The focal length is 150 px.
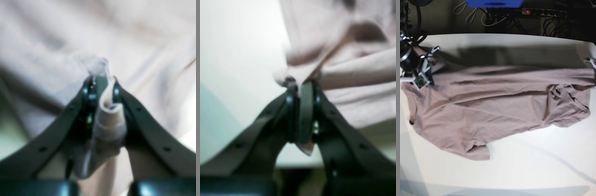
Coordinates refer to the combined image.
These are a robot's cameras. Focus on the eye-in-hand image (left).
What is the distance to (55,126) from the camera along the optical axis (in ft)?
0.243

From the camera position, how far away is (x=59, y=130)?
70mm

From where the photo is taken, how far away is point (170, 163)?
49 mm

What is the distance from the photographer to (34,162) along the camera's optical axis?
2.04 inches

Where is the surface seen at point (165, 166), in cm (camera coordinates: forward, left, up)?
(5.0, -2.3, -2.4)

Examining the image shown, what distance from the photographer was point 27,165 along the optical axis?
0.166ft

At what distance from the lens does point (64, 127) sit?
7.3 centimetres

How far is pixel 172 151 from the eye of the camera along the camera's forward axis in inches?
2.15

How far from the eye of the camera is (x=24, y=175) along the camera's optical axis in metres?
0.046

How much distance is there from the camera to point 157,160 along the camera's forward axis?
0.181 feet
